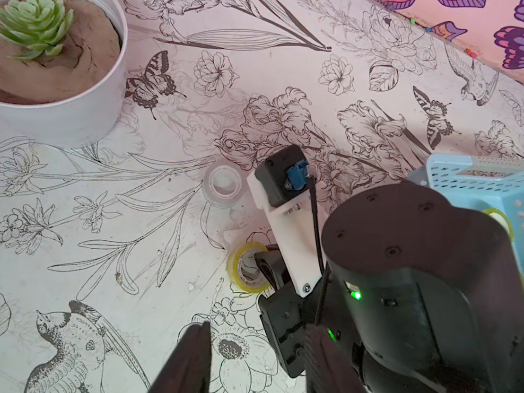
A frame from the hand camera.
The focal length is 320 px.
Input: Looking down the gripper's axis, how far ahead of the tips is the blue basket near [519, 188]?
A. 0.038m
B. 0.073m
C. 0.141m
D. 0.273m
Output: D
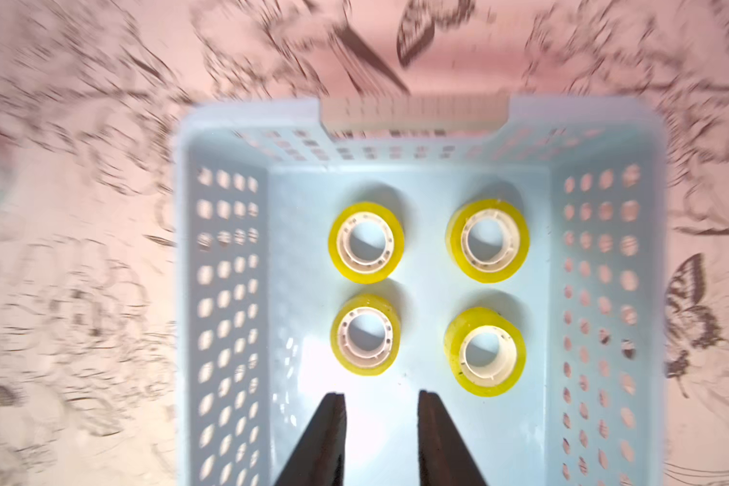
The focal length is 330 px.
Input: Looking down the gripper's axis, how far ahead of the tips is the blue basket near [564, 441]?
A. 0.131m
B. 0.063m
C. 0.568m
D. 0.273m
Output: B
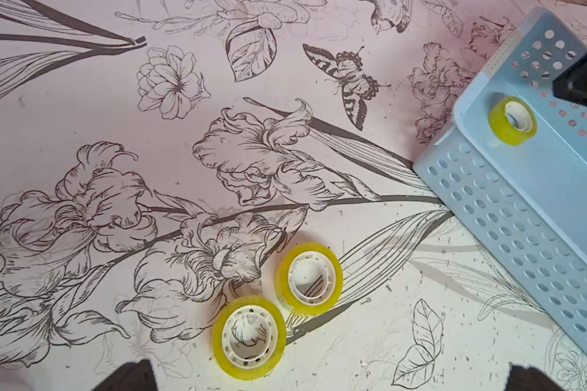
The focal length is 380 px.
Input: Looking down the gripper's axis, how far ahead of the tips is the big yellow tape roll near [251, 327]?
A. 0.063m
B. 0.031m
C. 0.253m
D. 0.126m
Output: D
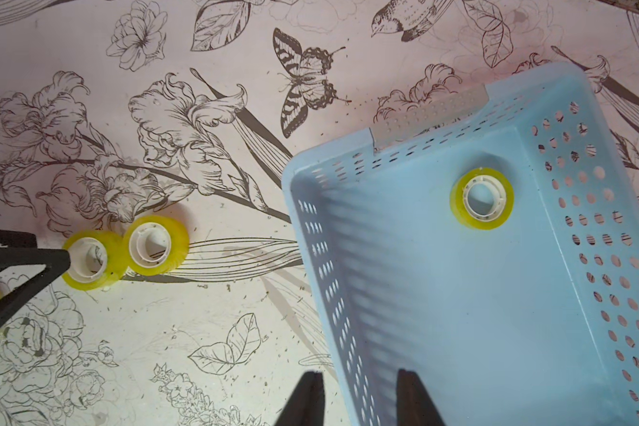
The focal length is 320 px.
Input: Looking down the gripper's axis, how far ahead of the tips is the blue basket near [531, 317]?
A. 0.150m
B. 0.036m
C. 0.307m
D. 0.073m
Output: A
